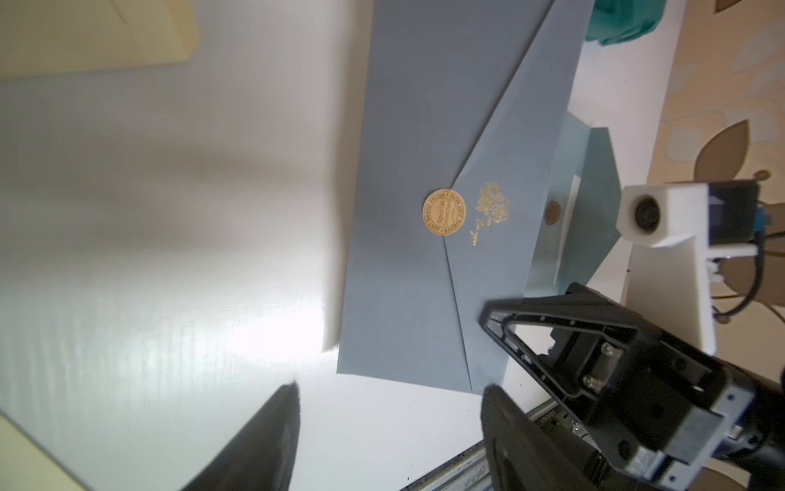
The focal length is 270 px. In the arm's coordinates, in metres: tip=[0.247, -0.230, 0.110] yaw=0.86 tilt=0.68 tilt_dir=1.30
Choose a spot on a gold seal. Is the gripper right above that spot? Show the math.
Gold seal: at (444, 212)
Where the gripper would land: (298, 303)
Gap right in the image ~ 0.073 m
Gap up in the image ~ 0.053 m
Image right, in the arm's axes = (cos(yaw), sin(yaw)) = (cos(0.86), sin(0.86)) = (0.652, 0.758)
Image up, in the arm's axes = (-sin(yaw), cos(yaw)) = (-0.758, 0.652)
Move = gap right * image right + gap up * image up = 0.073 * (0.652, 0.758) + 0.053 * (-0.758, 0.652) = (0.007, 0.090) m
Goal = tip + move = (0.247, -0.230) + (0.007, 0.090) = (0.254, -0.140) m
Length of the move = sqrt(0.007**2 + 0.090**2) = 0.090 m
Lined up (within 0.02 m)? 0.090 >= 0.02, so no
